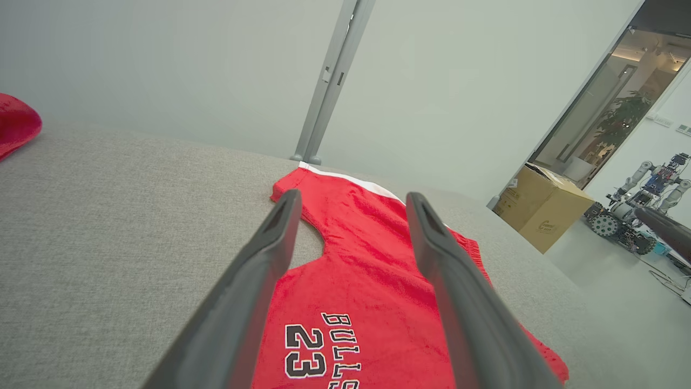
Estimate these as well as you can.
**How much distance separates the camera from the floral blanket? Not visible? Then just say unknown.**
unknown

